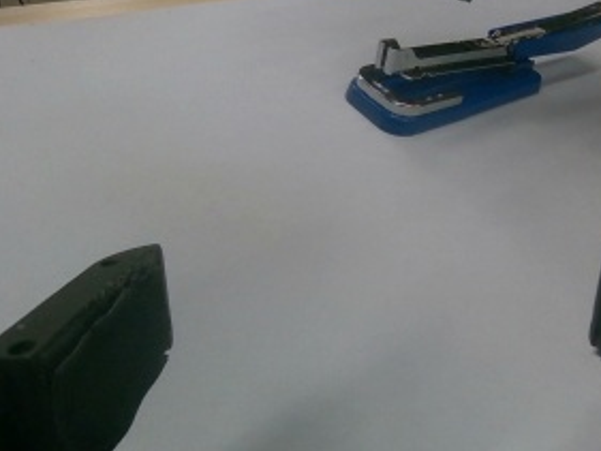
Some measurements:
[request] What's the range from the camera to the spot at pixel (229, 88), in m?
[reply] 0.284 m
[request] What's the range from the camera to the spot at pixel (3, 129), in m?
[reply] 0.241 m
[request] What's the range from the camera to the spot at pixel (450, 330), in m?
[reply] 0.167 m
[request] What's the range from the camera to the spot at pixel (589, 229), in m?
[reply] 0.211 m
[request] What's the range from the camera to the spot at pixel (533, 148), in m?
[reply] 0.257 m
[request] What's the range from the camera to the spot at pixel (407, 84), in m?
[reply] 0.258 m
